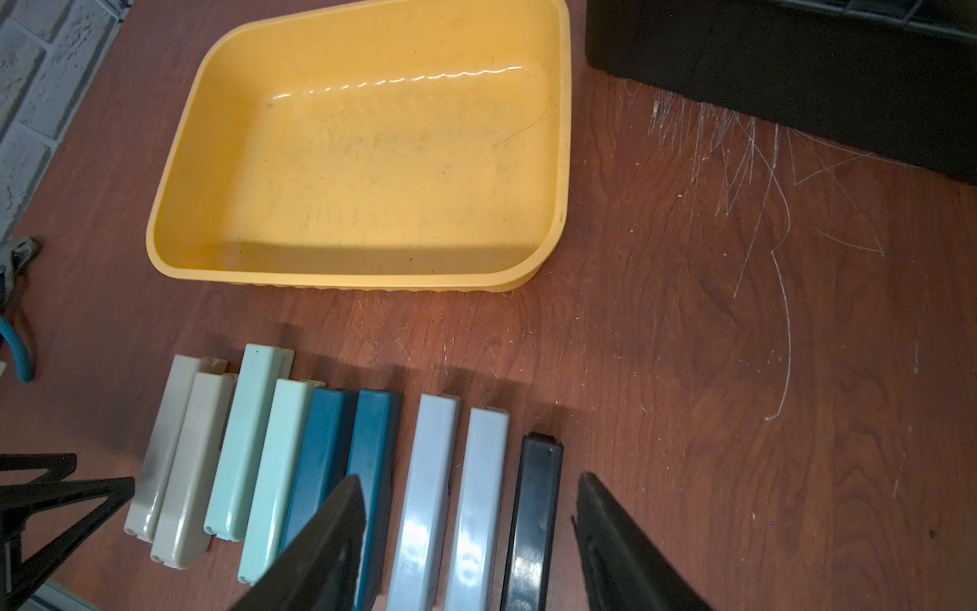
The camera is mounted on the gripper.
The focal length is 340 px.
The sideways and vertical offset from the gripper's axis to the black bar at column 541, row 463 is 4.0cm to the right and 9.5cm down.
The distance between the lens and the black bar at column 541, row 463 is 21.7cm.
